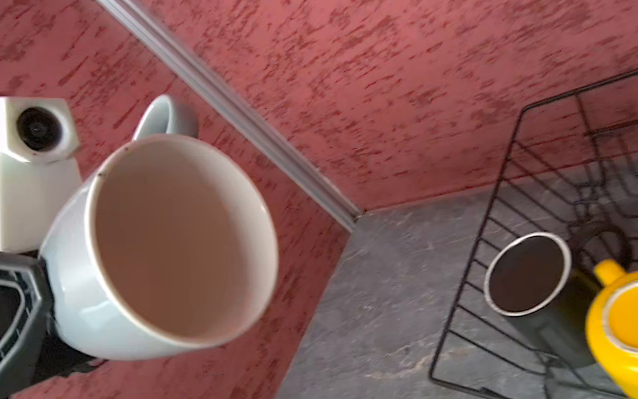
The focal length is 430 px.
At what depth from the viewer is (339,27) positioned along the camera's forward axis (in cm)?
59.4

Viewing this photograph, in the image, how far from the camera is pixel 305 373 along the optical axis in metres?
0.72

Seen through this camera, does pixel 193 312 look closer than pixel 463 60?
Yes

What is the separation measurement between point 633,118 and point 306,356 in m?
0.59

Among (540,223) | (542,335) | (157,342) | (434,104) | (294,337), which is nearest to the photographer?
(157,342)

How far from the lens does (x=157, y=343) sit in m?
0.16

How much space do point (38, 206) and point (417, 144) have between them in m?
0.55

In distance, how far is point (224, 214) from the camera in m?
0.20

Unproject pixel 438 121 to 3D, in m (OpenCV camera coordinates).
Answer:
(0.179, -0.106, 0.634)

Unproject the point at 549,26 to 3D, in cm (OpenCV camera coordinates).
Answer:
(24.4, -16.9, 44.9)

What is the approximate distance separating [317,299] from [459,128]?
1.511 ft

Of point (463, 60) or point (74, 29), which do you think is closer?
point (463, 60)

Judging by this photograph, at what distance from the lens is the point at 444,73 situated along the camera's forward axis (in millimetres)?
562

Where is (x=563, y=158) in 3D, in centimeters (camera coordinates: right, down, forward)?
(33.9, -5.2, 56.9)

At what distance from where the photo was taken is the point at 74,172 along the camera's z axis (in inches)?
10.70

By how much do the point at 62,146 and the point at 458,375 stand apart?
445 millimetres

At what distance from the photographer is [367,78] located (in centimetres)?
64.0

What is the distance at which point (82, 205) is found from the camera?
0.16 metres

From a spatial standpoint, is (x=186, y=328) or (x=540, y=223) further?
(x=540, y=223)

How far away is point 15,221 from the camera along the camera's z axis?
24.7cm

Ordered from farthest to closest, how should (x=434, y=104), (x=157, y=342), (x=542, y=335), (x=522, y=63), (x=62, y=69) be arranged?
(x=62, y=69), (x=434, y=104), (x=522, y=63), (x=542, y=335), (x=157, y=342)

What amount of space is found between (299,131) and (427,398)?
1.678ft

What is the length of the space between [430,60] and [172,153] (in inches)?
17.67
